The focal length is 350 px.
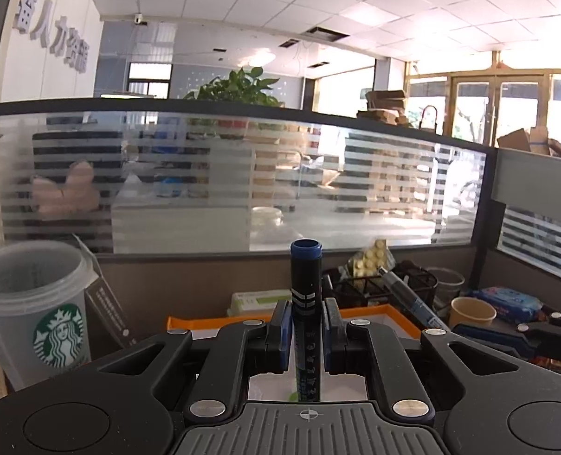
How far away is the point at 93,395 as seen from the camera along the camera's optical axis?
2.36 inches

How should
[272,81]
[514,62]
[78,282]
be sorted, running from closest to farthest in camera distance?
1. [78,282]
2. [272,81]
3. [514,62]

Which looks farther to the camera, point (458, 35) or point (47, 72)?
point (458, 35)

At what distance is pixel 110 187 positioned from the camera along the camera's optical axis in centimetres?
43.6

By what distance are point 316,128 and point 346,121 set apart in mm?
54

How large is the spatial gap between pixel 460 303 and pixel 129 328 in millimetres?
494

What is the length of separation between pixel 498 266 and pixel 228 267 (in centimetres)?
57.1

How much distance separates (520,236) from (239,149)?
58.7cm

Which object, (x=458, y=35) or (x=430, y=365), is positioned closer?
(x=430, y=365)

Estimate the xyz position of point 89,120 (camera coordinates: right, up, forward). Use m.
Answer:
(-0.260, 0.142, 0.400)

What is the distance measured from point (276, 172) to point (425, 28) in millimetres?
4257

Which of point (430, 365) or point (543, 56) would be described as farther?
point (543, 56)

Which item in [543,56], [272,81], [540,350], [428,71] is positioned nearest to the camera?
[540,350]

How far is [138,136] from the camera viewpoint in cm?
42.9

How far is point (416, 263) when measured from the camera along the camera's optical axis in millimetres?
635

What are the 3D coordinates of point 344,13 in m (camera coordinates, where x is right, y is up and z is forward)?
(0.722, 2.611, 3.589)

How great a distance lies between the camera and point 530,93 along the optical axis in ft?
10.572

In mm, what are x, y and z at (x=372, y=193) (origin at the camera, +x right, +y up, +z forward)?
(155, 58, 571)

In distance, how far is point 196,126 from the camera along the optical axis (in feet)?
1.480

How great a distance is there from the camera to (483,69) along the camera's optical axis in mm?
3766

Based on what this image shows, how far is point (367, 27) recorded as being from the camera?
3956mm

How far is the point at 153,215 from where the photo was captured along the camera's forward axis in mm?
467

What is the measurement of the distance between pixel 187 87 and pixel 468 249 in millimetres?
5202
